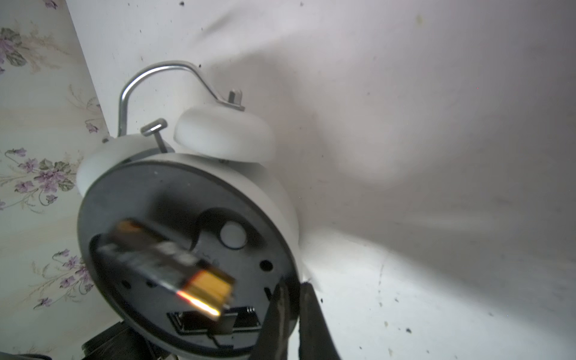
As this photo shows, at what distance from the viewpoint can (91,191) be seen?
0.093 meters

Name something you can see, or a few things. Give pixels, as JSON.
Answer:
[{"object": "battery", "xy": [174, 268]}]

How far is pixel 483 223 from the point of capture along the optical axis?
7.7cm

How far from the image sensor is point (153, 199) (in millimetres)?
92

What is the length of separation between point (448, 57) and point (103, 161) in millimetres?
154

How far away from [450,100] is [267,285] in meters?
0.103

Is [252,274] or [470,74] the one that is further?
[252,274]

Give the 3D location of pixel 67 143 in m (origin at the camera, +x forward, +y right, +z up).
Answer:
(0.435, -0.481, 0.071)

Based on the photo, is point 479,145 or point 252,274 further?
point 252,274

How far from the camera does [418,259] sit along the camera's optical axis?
9.6 centimetres

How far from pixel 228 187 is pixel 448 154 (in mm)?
87

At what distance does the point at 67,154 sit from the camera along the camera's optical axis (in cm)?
43.6

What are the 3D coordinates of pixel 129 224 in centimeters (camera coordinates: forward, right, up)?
(9.8, -7.8, -2.1)

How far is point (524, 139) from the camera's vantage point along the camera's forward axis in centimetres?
6.4

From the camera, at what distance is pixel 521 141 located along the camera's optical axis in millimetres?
65

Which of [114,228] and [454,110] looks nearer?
[454,110]

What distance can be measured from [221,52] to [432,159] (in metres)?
0.143

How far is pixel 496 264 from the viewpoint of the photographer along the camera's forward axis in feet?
0.256
